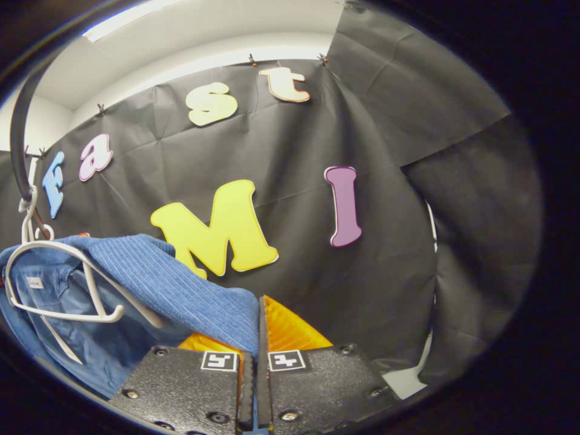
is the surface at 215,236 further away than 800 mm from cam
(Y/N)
N.
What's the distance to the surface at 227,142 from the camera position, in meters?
0.575 m.
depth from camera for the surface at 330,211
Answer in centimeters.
61.0 cm.
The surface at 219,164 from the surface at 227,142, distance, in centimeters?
9.6 cm.
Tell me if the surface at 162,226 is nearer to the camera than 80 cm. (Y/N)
Y.
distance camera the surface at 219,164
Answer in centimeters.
56.1 cm.
